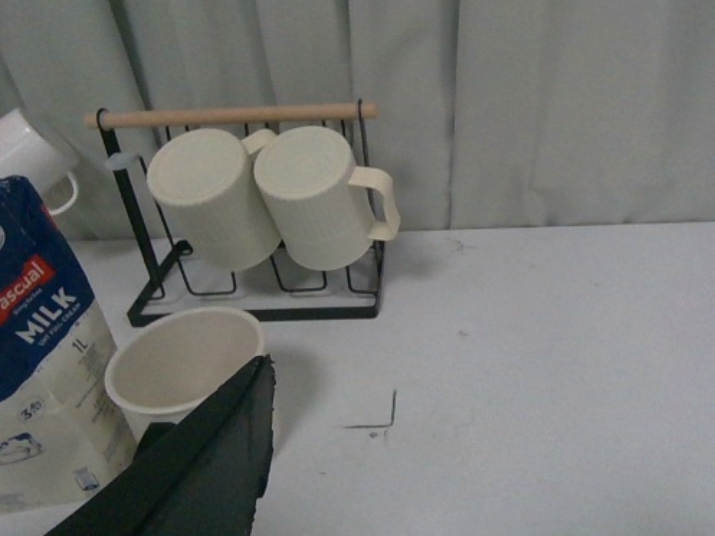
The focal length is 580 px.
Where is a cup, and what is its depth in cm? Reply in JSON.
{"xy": [189, 352], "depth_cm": 40.1}
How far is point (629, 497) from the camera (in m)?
0.359
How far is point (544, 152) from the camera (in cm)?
57.5
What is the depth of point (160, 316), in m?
0.514
